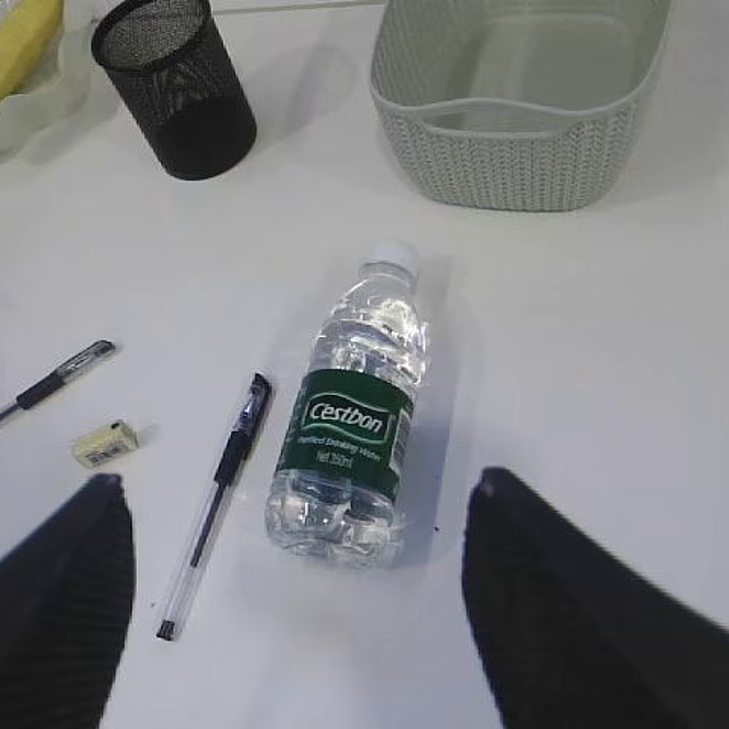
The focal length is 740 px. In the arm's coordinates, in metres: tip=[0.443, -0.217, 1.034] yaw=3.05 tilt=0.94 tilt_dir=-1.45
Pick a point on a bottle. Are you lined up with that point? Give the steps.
Bottle: at (359, 412)
Where the gripper would land if lowered vertically: (443, 643)
Offset right in the image ≈ -0.024 m
Offset up in the image ≈ 0.097 m
Image right, in the arm's axes = (cos(yaw), sin(yaw)) = (cos(3.05), sin(3.05)) = (-0.996, 0.091)
Image up, in the arm's axes = (-sin(yaw), cos(yaw)) = (-0.091, -0.996)
Move = offset right * image right + offset up * image up = -0.024 * (-0.996, 0.091) + 0.097 * (-0.091, -0.996) = (0.015, -0.099) m
New position = tip + move = (0.443, -0.217) + (0.015, -0.099) = (0.458, -0.316) m
Distance to move = sqrt(0.015^2 + (-0.099)^2) = 0.100 m
Lined up (within 0.02 m)? 0.100 >= 0.02, so no
